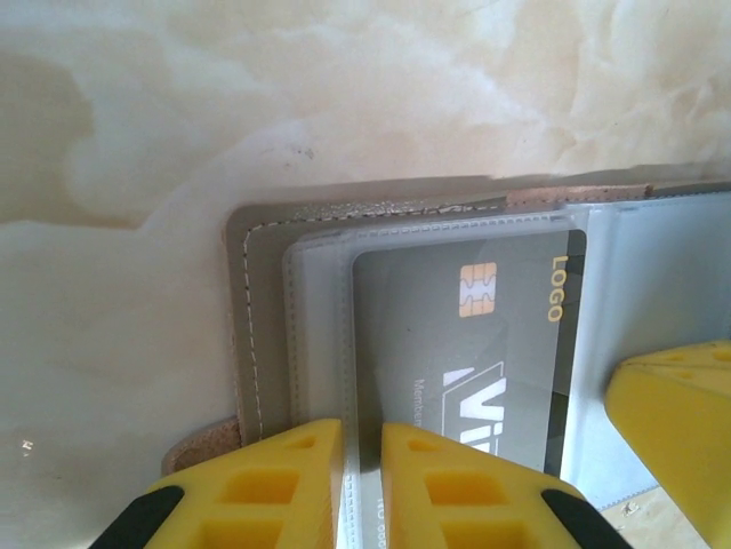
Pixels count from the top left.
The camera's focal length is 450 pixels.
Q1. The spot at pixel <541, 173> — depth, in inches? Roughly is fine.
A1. 4 inches from the camera.

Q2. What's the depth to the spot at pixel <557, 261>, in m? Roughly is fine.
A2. Roughly 0.10 meters from the viewpoint.

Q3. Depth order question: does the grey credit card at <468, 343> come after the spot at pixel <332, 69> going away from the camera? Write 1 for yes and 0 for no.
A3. 1

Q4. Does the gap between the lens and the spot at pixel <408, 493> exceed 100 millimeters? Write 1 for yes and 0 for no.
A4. 0

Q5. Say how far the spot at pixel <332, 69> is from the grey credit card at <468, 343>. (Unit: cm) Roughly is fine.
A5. I get 6 centimeters.

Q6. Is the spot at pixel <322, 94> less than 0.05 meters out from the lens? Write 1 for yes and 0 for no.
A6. 0

